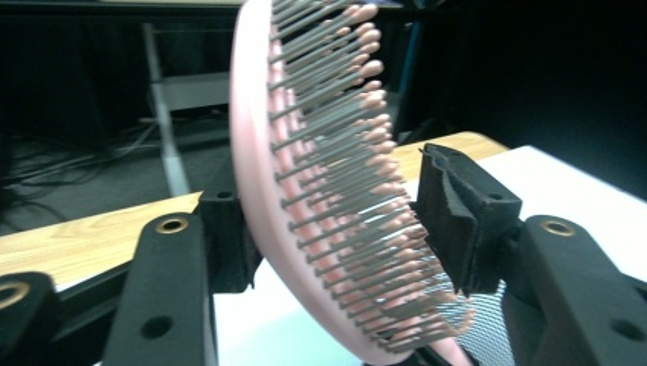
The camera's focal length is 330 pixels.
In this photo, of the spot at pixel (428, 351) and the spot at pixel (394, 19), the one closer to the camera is the spot at pixel (428, 351).
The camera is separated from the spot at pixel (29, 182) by 139.6 cm.
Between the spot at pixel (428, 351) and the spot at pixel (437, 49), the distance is 134.6 cm.
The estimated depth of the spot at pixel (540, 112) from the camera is 108.0 cm.
